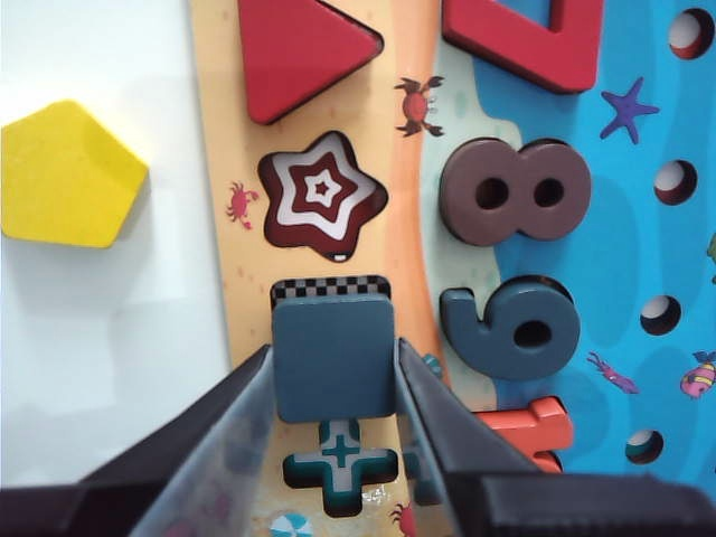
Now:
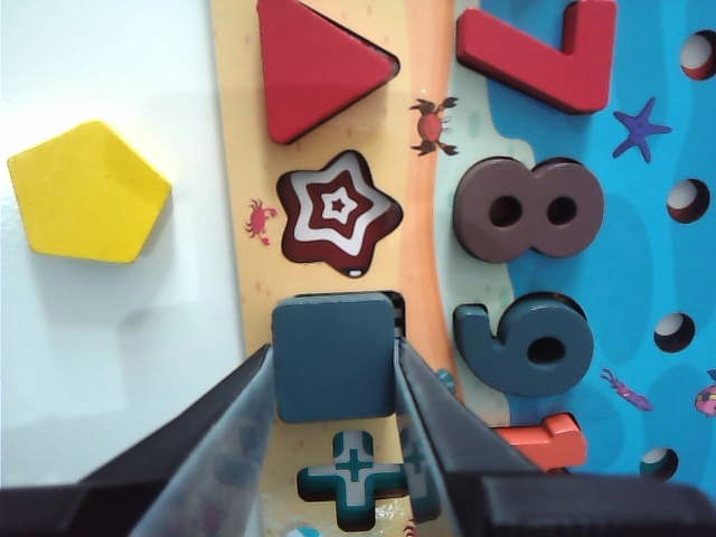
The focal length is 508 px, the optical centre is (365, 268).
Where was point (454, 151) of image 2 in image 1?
[440, 132]
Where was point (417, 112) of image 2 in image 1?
[402, 91]
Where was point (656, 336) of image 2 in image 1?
[642, 318]
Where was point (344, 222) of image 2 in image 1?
[328, 205]
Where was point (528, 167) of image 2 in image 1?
[515, 148]
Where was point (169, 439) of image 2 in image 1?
on the gripper
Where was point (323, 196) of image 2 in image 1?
[307, 179]
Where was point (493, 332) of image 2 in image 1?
[480, 316]
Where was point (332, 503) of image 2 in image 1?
[319, 490]
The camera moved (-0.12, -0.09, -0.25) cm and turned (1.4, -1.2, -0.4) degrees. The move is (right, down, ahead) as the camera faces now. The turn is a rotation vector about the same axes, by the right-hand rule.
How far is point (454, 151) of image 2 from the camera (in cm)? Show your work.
In image 1: (440, 132)
Lens distortion: small
With the camera's turn undone = (440, 132) rotated by (-1.4, 1.2, 0.4) degrees = (451, 145)
Parallax in y = 145 - 151 = -6 px, too small to triangulate
Depth: about 13.7 cm
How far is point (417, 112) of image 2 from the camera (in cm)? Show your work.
In image 1: (402, 91)
Lens distortion: small
With the camera's turn undone = (402, 91) rotated by (-1.4, 1.2, 0.4) degrees = (414, 105)
Parallax in y = 105 - 112 = -7 px, too small to triangulate
Depth: about 13.4 cm
